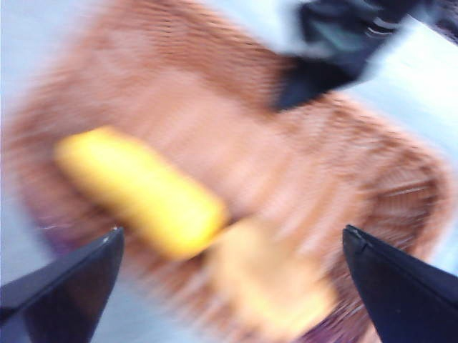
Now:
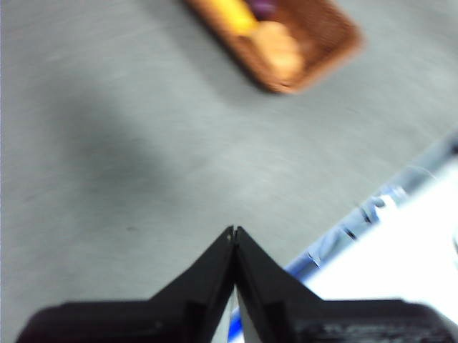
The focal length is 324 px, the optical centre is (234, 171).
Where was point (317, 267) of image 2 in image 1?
out of view
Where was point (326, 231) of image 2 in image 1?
out of view
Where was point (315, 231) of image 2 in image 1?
out of view
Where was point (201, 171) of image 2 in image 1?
out of view
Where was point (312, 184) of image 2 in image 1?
out of view
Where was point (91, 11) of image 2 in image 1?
out of view
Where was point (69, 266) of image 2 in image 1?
out of view
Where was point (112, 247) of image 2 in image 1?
out of view
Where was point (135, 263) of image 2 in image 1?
out of view
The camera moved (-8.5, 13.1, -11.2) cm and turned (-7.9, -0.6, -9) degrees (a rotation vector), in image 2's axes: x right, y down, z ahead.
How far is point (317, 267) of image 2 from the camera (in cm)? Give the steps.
Match in image 1: out of view, so can't triangulate
Depth by eye ≈ 43.7 cm
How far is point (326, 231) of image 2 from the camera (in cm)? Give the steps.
Match in image 1: out of view, so can't triangulate
Depth by eye ≈ 45.6 cm
